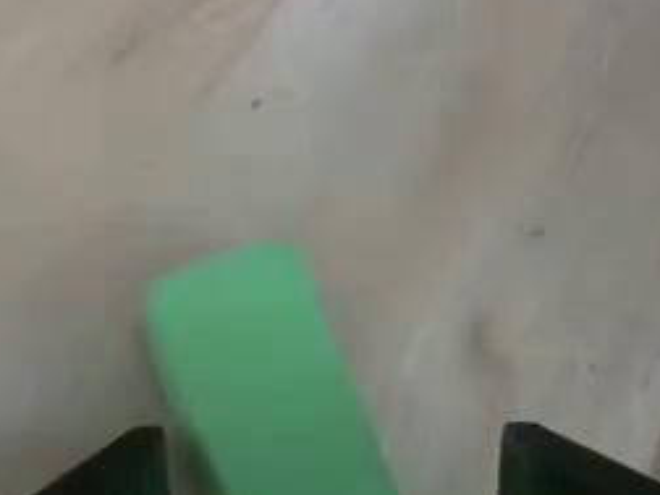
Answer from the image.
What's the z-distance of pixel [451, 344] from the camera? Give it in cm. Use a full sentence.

Pixel [451, 344] appears at a camera distance of 11.4 cm.

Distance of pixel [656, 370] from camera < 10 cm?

Nope

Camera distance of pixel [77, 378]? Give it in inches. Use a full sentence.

Pixel [77, 378] appears at a camera distance of 3.8 in.

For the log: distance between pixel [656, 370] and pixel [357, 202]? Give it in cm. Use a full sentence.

A straight line from pixel [656, 370] to pixel [357, 202] would be 5.1 cm long.

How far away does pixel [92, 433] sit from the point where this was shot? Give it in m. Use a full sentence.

Pixel [92, 433] is at a depth of 0.094 m.

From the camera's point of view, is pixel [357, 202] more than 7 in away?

Nope

